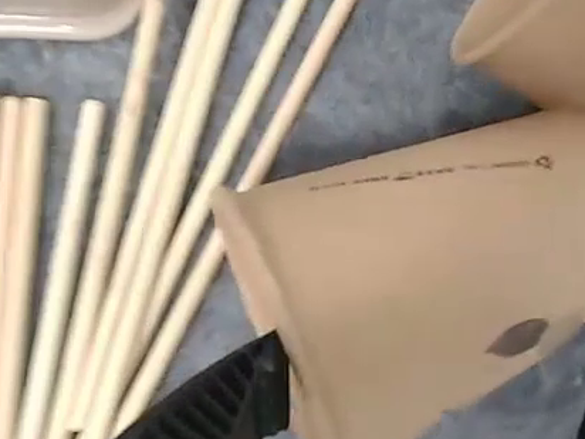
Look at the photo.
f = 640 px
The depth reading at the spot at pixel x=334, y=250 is 126mm.
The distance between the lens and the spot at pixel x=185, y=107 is 189mm.
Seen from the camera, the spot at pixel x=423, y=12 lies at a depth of 194mm.
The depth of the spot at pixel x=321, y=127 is 191mm.
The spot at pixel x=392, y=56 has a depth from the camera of 193mm.
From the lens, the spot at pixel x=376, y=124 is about 191mm away.
